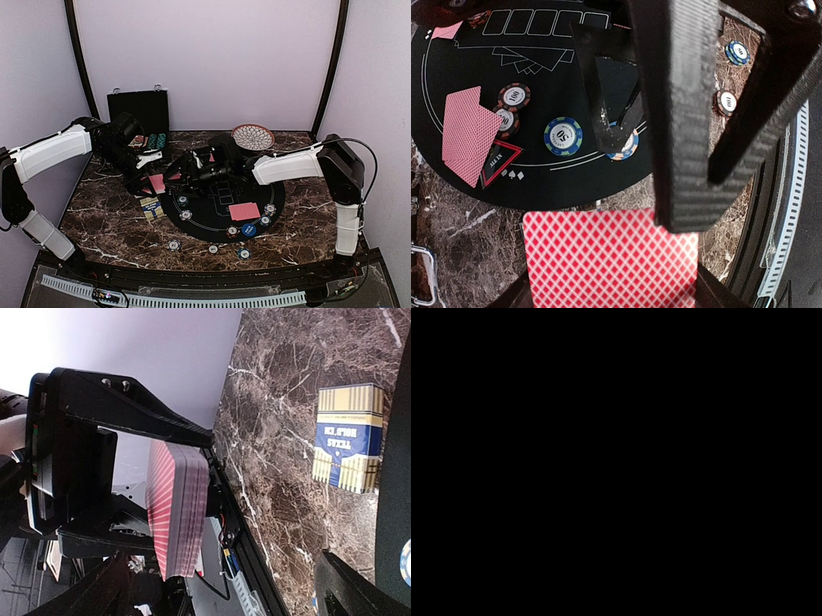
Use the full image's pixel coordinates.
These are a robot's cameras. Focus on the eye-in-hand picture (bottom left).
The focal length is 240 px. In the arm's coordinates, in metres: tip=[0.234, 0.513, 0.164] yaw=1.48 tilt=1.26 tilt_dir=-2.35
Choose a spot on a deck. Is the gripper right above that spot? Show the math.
Deck: pixel (179, 510)
Where the gripper would land: (399, 525)
Error right in the image ≈ -0.003 m
Error up in the image ≈ 0.026 m
Image right, in the arm's axes = (cos(yaw), sin(yaw)) = (cos(1.48), sin(1.48)) = (0.091, 0.996)
Image up, in the arm's axes = (-sin(yaw), cos(yaw)) = (-0.996, 0.091)
Move = error right × image right + error up × image up = -0.003 × (0.091, 0.996) + 0.026 × (-0.996, 0.091) = (-0.026, -0.001) m
Target = tip + move = (0.234, 0.513) + (-0.026, -0.001) = (0.208, 0.512) m
Length of the move = √((-0.026)² + (-0.001)²) = 0.026 m
Lined up (within 0.02 m)? 0.026 ≥ 0.02, so no
